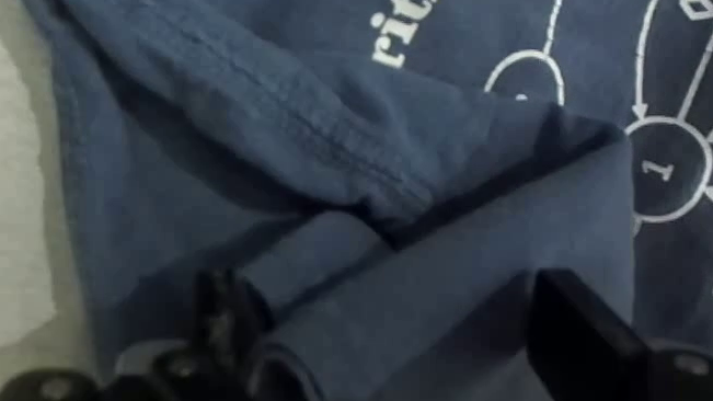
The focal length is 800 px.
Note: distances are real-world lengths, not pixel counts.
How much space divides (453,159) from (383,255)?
0.091ft

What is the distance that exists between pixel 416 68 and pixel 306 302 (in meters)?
0.062

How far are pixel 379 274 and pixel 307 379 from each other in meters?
0.031

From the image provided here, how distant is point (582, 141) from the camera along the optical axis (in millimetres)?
212

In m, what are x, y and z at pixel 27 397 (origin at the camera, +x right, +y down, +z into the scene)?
(-0.045, 0.027, 0.105)

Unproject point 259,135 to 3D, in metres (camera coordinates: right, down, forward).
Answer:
(-0.020, -0.014, 0.167)

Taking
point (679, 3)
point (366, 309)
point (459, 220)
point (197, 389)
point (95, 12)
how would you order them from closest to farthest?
point (197, 389)
point (95, 12)
point (366, 309)
point (459, 220)
point (679, 3)

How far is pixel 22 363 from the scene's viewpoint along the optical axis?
0.173 m

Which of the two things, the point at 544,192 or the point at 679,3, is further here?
the point at 679,3

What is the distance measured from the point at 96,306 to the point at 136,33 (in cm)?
5.8

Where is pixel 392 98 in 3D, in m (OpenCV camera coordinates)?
(0.008, -0.023, 0.184)

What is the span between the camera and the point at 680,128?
228mm

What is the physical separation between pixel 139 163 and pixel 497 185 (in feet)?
0.286

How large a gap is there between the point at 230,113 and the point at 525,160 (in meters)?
0.079

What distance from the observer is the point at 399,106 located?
18.5 cm

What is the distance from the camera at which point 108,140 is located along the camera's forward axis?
157 mm

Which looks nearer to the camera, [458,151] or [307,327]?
[307,327]

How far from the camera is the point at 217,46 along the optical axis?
158 mm

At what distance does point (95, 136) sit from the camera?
6.14 inches

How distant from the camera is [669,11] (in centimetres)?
22.5

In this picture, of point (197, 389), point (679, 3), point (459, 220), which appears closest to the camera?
point (197, 389)

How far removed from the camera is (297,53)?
0.569 ft

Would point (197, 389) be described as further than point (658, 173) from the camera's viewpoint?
No
